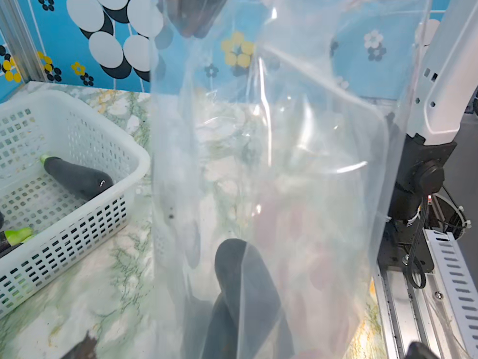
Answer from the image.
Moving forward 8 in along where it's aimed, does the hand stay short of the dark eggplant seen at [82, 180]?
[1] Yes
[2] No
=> [1] Yes
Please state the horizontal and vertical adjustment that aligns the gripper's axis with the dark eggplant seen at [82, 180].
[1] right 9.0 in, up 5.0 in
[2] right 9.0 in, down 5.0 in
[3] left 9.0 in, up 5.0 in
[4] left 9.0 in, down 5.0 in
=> [4] left 9.0 in, down 5.0 in
